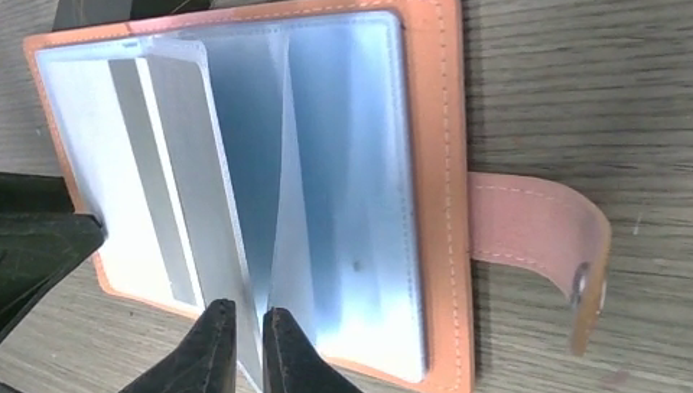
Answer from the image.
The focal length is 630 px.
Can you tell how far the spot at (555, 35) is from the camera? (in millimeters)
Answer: About 127 millimeters
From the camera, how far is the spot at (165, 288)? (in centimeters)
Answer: About 21.5 centimeters
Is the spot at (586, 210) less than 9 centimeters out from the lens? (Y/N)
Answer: N
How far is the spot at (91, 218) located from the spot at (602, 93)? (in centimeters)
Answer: About 16.8 centimeters
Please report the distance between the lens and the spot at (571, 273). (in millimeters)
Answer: About 142 millimeters
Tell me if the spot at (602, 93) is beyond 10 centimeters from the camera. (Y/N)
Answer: Y
